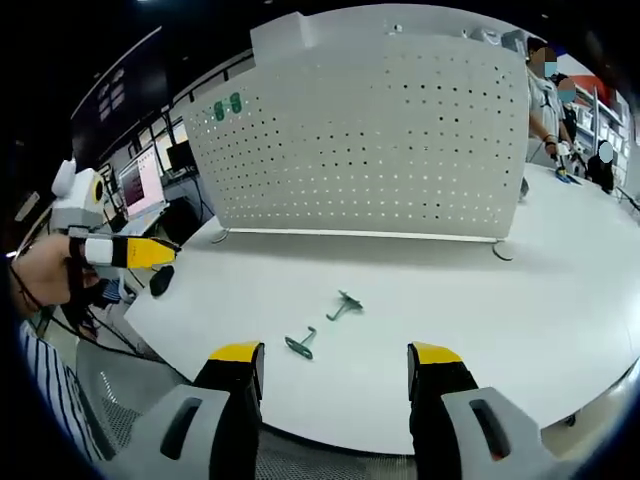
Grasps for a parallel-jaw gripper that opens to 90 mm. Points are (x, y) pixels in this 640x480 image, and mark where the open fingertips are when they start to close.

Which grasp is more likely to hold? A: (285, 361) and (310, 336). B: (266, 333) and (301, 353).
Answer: A

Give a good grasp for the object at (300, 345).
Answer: [[293, 358], [306, 341]]

